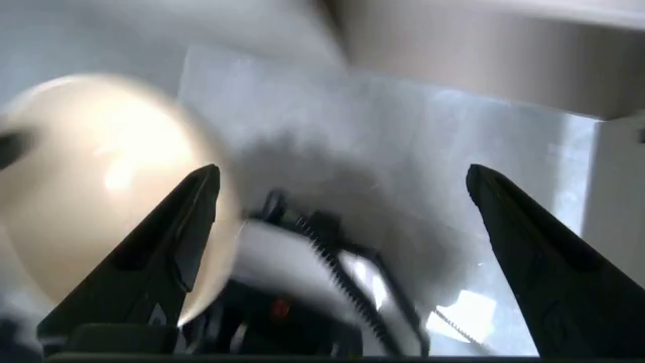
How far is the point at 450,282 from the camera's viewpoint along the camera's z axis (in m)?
0.67

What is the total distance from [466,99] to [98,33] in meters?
0.68

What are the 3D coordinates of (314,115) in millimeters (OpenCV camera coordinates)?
(-15, -144, 719)

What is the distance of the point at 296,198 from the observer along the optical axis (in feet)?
2.45

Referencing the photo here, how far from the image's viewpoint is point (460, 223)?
0.66m

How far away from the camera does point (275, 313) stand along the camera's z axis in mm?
527

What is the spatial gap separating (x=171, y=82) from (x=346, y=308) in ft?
2.09

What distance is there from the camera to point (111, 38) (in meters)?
0.60

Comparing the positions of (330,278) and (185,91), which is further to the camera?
(185,91)

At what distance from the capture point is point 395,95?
0.68 meters

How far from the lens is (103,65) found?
1.991 ft

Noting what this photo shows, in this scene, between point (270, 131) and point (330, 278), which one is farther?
point (270, 131)

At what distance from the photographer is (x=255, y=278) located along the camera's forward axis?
535mm

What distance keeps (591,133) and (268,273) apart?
0.62 m

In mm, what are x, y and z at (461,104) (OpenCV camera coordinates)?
(272, -152, 645)

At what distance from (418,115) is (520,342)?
488 mm
